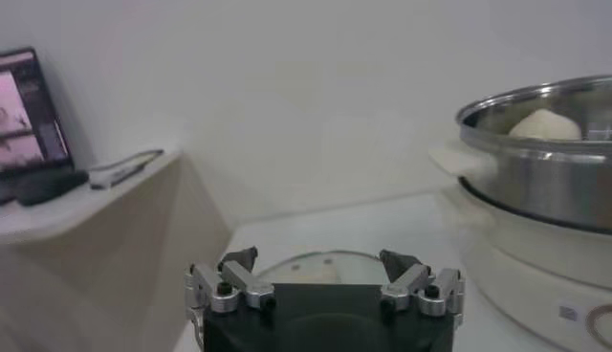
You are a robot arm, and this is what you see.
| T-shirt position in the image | No T-shirt visible |
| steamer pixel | column 535, row 172 |
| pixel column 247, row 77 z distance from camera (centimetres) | 62.4 |
